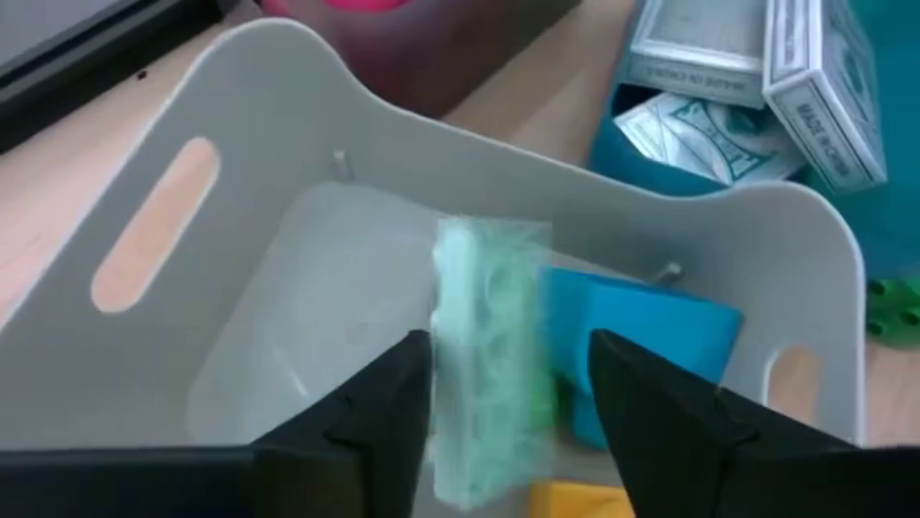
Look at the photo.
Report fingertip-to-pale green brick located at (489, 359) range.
5 millimetres.
